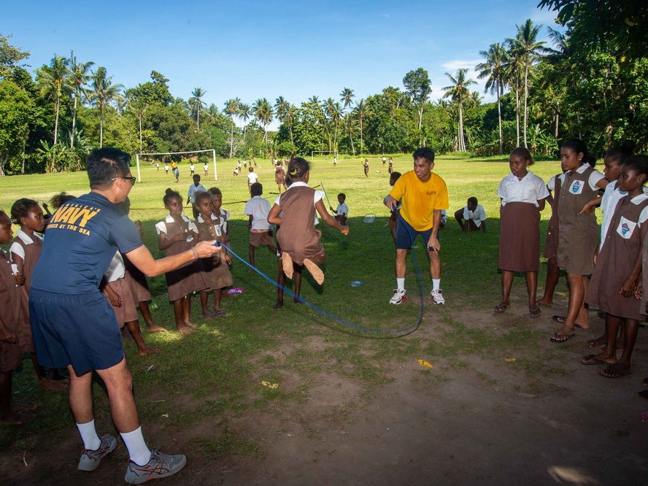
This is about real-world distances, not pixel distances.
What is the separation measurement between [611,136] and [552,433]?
45.2m

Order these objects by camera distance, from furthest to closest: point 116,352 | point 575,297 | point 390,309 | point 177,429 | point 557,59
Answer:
1. point 557,59
2. point 390,309
3. point 575,297
4. point 177,429
5. point 116,352

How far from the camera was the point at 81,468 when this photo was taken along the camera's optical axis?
137 inches

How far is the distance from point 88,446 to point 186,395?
1131mm

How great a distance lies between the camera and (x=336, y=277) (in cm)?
870

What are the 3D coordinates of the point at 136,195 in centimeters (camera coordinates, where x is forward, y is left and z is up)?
(2701, 1095, 275)

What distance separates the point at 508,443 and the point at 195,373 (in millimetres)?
3129

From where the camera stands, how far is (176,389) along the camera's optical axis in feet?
15.5

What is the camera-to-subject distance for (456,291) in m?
7.65

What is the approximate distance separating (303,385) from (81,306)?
234 cm

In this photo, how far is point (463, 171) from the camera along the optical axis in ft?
122

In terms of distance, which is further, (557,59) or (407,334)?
(557,59)

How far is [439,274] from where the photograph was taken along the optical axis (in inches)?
277

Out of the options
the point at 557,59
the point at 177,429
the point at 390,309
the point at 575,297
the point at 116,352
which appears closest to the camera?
the point at 116,352

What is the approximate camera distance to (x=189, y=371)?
16.7ft

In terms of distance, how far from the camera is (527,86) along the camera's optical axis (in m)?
60.0

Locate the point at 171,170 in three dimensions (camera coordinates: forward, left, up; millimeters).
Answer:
(52922, 17488, 8302)

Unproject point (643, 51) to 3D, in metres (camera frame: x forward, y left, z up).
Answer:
(7.94, -5.32, 3.20)

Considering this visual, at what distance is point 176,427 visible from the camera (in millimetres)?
4053

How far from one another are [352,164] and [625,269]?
180 ft

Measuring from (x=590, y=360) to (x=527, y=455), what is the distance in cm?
199

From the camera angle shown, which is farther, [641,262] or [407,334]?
[407,334]

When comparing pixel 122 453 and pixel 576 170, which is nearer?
pixel 122 453
